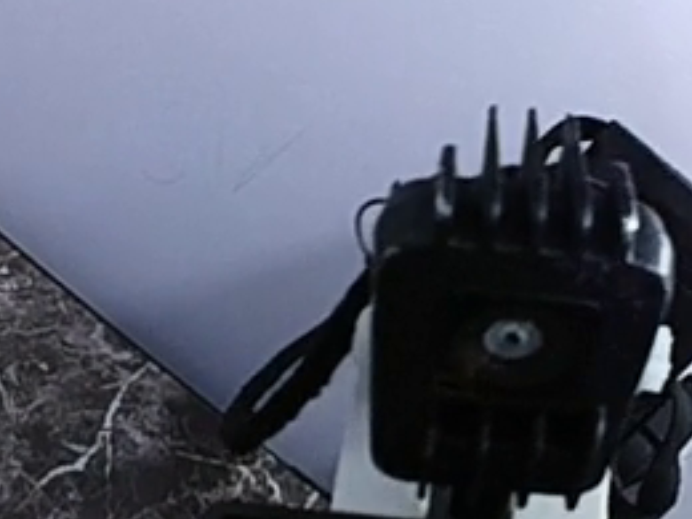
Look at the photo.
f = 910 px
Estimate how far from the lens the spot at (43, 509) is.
51.0 cm

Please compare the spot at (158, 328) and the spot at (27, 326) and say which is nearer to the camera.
the spot at (27, 326)

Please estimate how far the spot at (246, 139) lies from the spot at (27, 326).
22.9 cm

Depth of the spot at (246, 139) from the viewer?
73.9 cm

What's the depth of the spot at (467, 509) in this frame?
17.0 cm

